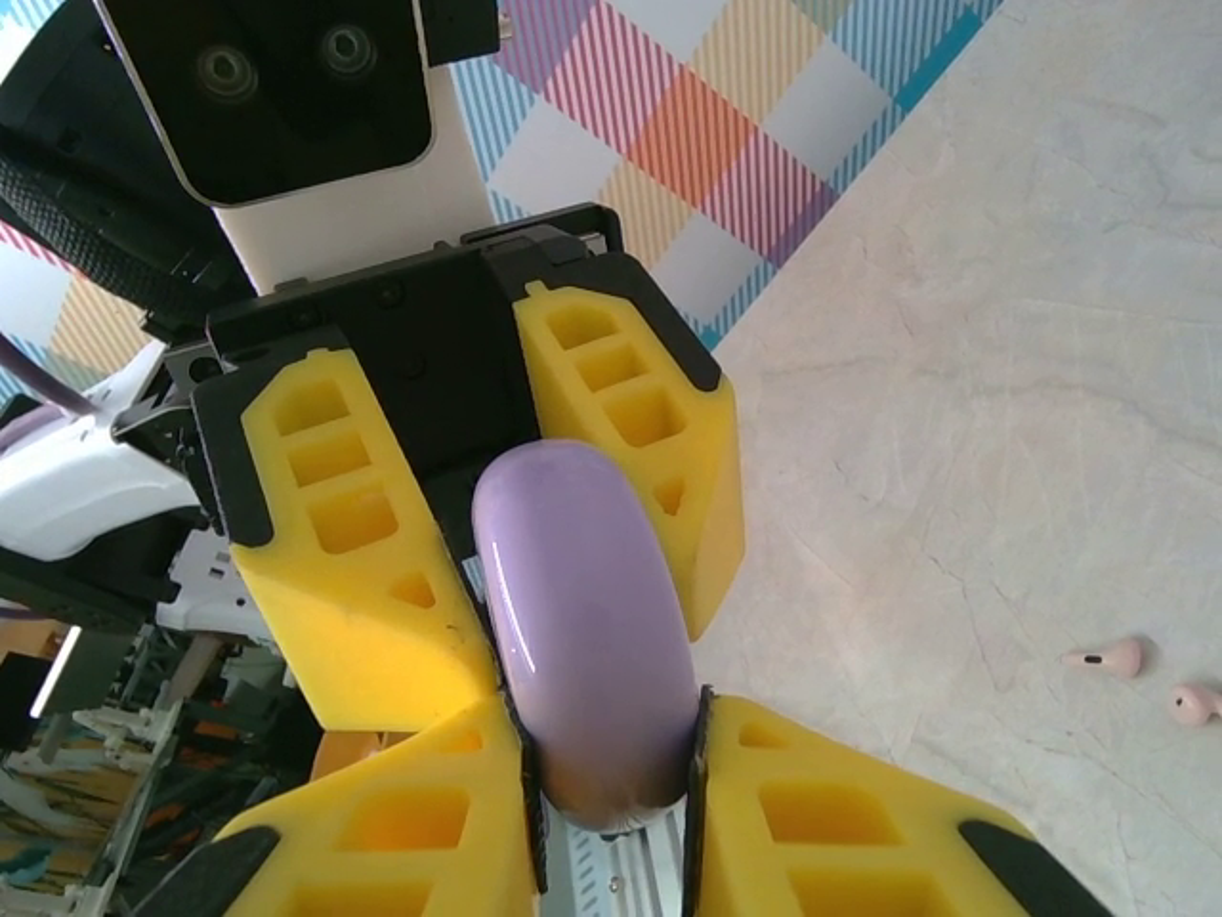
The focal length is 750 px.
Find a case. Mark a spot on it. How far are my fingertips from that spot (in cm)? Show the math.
Where the fingertips would meet: at (614, 744), depth ≈ 9.3 cm
Case: at (583, 602), depth ≈ 7.8 cm
Ahead = object depth - fingertip depth = 7.8 - 9.3 = -1.5 cm
Right of the fingertips ≈ -0.3 cm
Down from the fingertips ≈ -2.0 cm
Straight-line distance = sqrt(ahead^2 + right^2 + down^2) = sqrt((-1.5)^2 + (-0.3)^2 + (-2.0)^2) = 2.5 cm
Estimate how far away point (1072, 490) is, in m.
0.37
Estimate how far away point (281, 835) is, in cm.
6.1
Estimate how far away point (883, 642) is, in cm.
42.3
